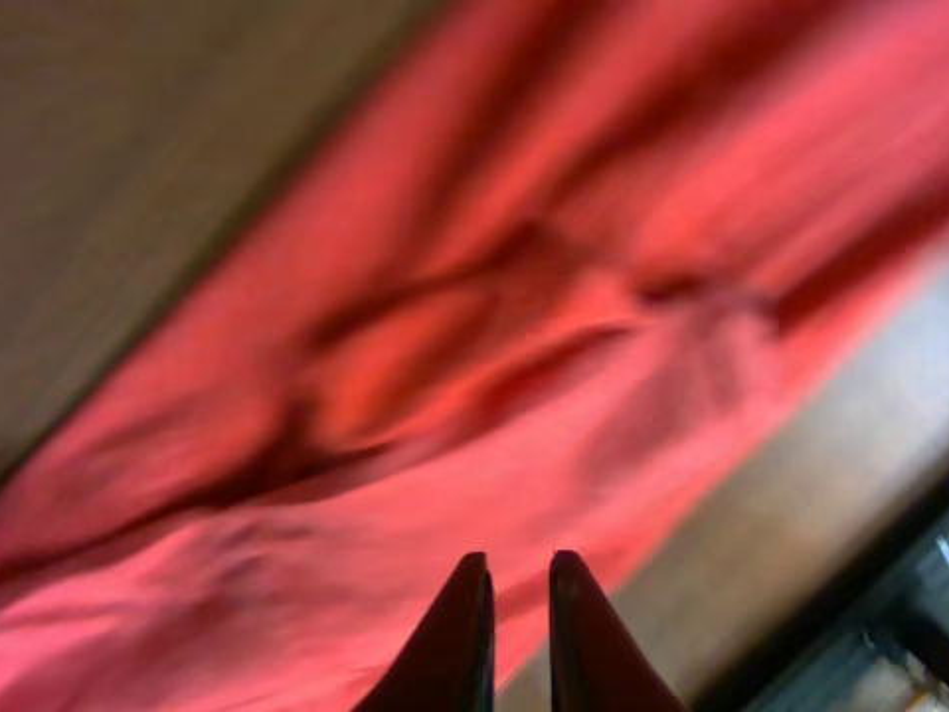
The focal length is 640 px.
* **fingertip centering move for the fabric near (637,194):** Right: 3.7 cm and up: 2.7 cm
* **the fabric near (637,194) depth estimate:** 21.4 cm
